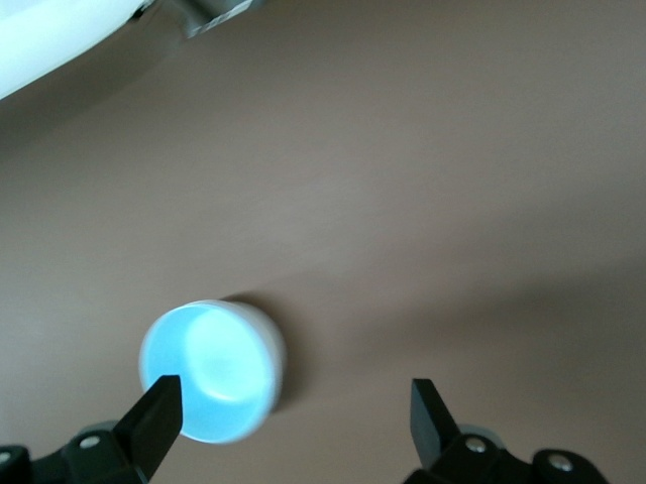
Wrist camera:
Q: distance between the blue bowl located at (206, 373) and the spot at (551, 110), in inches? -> 14.8 in
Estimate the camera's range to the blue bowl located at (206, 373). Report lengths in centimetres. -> 37.0 cm
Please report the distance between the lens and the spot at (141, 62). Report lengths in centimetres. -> 39.4 cm
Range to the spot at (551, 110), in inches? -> 12.0 in
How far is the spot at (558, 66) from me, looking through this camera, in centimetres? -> 30.2 cm
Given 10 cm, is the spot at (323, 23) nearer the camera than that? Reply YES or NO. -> NO
